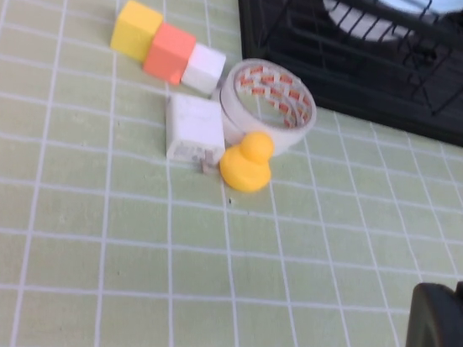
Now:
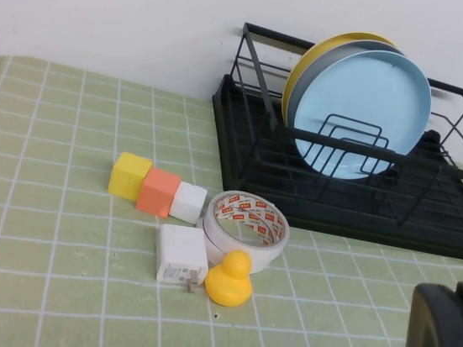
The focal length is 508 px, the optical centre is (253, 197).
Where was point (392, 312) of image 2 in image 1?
[413, 209]
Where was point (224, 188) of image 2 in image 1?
[244, 55]
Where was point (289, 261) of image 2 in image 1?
[310, 146]
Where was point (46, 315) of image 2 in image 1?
[42, 187]
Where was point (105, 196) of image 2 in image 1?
[107, 52]
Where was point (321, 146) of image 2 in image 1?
[361, 13]
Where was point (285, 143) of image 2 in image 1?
[315, 4]
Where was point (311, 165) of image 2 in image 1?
[346, 36]
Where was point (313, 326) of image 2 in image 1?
[331, 218]
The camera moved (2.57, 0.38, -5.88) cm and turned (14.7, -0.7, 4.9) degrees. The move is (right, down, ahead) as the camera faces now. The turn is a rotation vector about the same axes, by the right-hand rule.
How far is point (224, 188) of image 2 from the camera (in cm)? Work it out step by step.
In image 1: (244, 55)
Lens distortion: small
Corrected for the turn = (244, 55) rotated by (-14.7, 0.7, -4.9) degrees = (244, 190)
Parallax in x = 244 − 224 = 20 px
Pixels from centre = 244 − 253 = -9 px
Depth = (focal length × move right − pixels from centre × move ahead) / parallax = (508 × 2.57 − (-9) × (-5.88)) / 20 = (1305.56 − 52.92) / 20 = 1252.64 / 20 = 62.6 cm
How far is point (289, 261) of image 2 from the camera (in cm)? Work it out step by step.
In image 1: (310, 146)
Lens distortion: small
Corrected for the turn = (310, 146) rotated by (-14.7, 0.7, -4.9) degrees = (318, 272)
Parallax in x = 318 − 289 = 29 px
Pixels from centre = 318 − 253 = 65 px
Depth = (focal length × move right − pixels from centre × move ahead) / parallax = (508 × 2.57 − 65 × (-5.88)) / 29 = (1305.56 − (-382.2)) / 29 = 1687.76 / 29 = 58.2 cm
